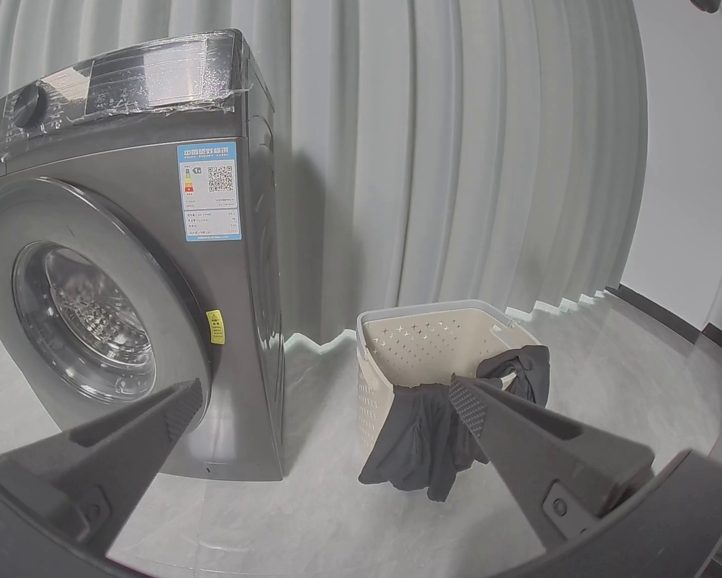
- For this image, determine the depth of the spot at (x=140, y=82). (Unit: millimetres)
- 162 millimetres
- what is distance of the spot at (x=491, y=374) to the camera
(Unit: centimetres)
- 54.1 centimetres
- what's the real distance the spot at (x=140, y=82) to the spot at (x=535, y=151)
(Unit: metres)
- 1.218 metres
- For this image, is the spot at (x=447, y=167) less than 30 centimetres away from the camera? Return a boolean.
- false
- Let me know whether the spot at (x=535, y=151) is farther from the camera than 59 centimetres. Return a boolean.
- true
